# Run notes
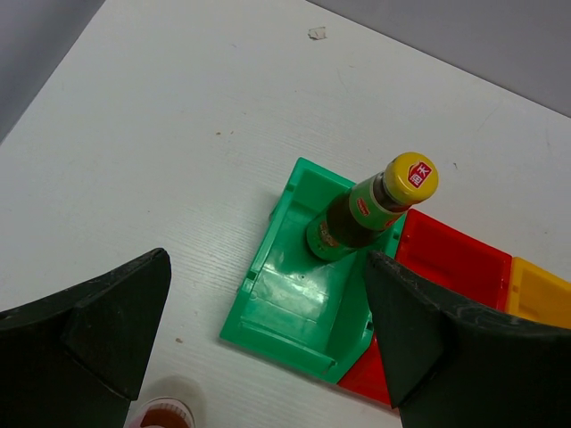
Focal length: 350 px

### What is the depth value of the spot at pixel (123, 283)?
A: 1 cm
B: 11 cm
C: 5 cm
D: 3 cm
B: 11 cm

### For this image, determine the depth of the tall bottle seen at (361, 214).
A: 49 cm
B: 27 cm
B: 27 cm

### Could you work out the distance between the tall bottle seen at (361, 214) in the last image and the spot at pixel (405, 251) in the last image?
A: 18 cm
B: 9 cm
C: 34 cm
B: 9 cm

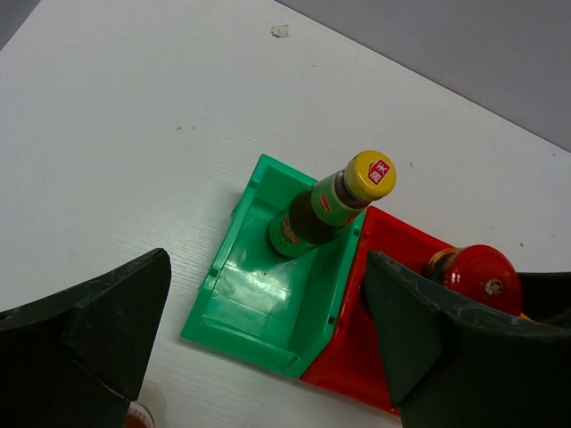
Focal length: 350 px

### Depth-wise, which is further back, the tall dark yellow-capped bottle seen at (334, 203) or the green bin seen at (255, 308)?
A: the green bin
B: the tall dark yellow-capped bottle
A: the green bin

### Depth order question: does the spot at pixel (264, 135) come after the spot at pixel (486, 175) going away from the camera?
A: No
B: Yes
A: No

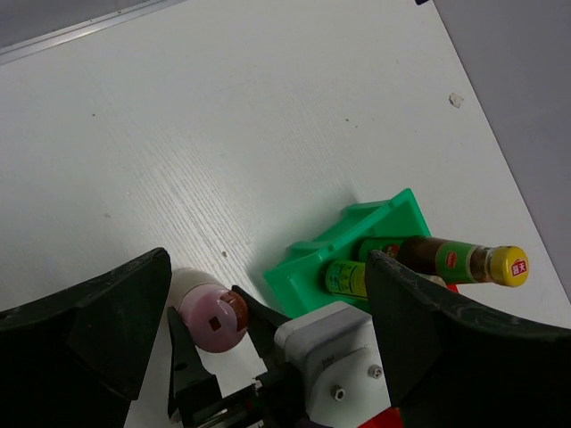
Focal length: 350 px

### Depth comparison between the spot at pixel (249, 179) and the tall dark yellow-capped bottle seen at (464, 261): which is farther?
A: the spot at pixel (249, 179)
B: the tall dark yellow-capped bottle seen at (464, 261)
A: the spot at pixel (249, 179)

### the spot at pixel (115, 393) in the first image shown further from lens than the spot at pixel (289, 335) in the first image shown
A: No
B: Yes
A: No

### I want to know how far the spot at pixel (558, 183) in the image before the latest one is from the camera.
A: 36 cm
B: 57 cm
B: 57 cm

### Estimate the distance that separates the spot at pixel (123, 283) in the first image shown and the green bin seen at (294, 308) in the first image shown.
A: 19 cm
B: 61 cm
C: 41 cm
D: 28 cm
D: 28 cm

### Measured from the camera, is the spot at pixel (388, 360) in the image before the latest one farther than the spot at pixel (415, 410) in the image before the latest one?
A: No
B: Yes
B: Yes

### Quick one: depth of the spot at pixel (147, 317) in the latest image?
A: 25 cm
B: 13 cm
B: 13 cm

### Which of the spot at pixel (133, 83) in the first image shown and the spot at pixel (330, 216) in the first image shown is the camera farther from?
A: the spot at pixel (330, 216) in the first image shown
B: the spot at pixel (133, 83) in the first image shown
B: the spot at pixel (133, 83) in the first image shown

